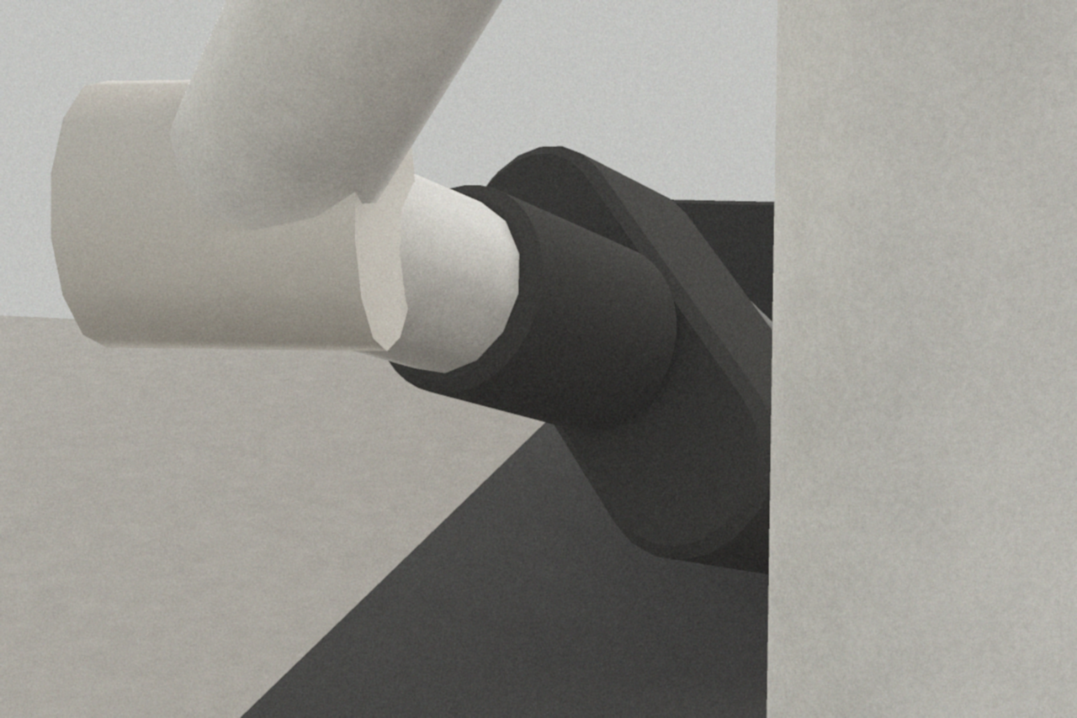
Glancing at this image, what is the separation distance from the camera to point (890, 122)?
17.3 cm

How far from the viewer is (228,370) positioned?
4.858 metres

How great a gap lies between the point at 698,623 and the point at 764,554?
0.333m

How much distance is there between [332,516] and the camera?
3.526 metres

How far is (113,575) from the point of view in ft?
10.507

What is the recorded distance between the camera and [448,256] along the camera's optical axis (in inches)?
14.48

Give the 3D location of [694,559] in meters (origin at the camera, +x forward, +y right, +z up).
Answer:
(0.434, 0.042, -0.054)

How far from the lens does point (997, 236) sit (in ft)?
0.563

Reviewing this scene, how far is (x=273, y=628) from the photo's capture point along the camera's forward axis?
292.7 cm

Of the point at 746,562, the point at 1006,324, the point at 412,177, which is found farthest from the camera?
the point at 746,562

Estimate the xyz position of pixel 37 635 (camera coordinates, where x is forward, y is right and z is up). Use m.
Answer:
(2.917, -0.906, -0.500)

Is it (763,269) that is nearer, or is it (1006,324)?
(1006,324)

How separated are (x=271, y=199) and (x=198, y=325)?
0.124 feet

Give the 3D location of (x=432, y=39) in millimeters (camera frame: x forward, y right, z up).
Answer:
(280, -18, 56)

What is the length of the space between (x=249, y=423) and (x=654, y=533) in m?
3.924

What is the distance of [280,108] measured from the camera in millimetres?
293

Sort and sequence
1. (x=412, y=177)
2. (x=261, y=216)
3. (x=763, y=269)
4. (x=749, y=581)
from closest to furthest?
(x=261, y=216)
(x=412, y=177)
(x=749, y=581)
(x=763, y=269)

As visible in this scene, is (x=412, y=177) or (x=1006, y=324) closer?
(x=1006, y=324)

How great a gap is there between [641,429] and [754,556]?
1.85 inches

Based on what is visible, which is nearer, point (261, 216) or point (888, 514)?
point (888, 514)

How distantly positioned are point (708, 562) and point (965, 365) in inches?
10.72

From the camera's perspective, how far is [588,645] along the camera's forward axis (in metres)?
0.749

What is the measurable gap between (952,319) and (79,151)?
206 millimetres
